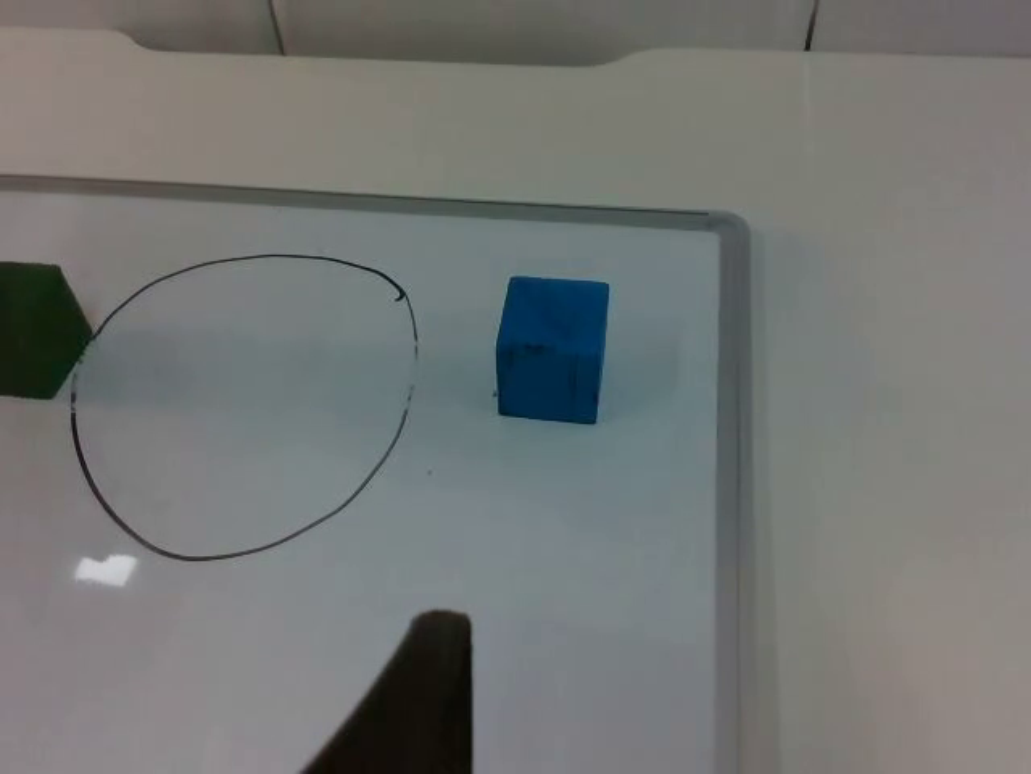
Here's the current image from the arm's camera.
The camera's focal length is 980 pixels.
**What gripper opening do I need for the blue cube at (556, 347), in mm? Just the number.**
49

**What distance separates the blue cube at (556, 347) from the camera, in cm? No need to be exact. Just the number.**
44

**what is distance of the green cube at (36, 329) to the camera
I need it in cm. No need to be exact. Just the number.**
48

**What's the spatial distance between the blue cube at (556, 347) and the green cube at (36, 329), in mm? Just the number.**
256

